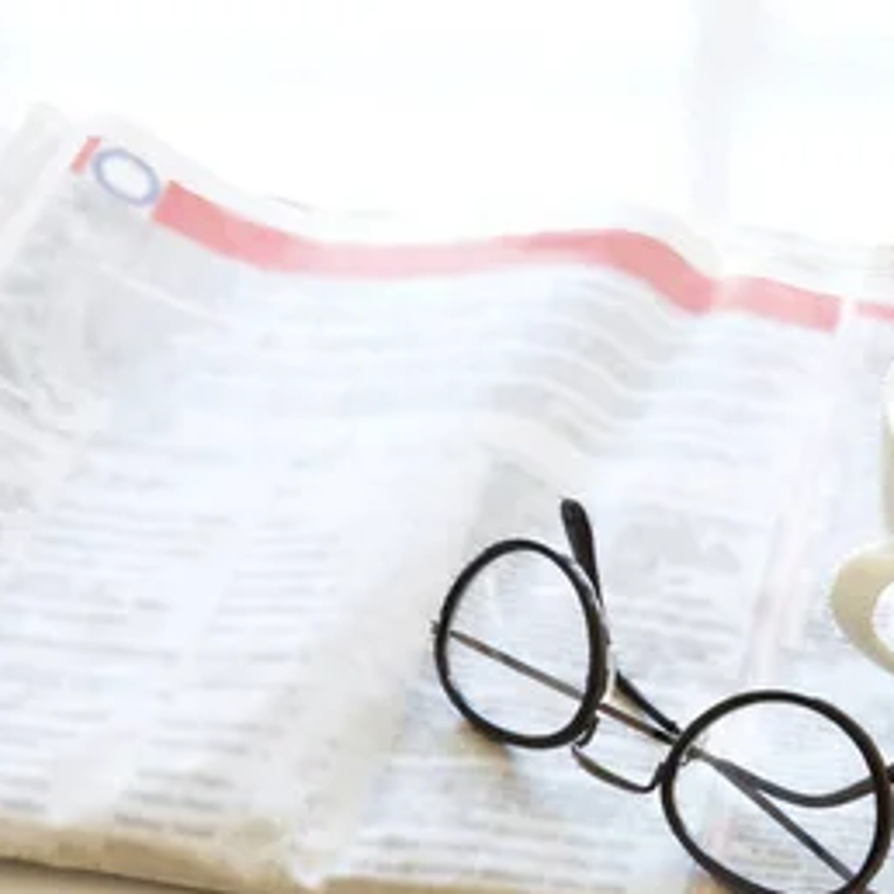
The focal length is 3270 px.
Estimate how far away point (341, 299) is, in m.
0.883
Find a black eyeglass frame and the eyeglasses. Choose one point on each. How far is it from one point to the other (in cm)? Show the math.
Black eyeglass frame: pixel (684, 736), depth ≈ 72.2 cm
Eyeglasses: pixel (712, 770), depth ≈ 74.7 cm
Difference in the image plane ≈ 1.1 cm
Depth difference = 74.7 − 72.2 = 2.5 cm
Total distance = √(difference in the image plane² + depth difference²) = √(1.1² + 2.5²) = 2.7 cm
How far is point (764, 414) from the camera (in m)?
0.844
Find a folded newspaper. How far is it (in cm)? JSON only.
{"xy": [310, 514], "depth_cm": 81.4}
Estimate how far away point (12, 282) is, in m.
0.868
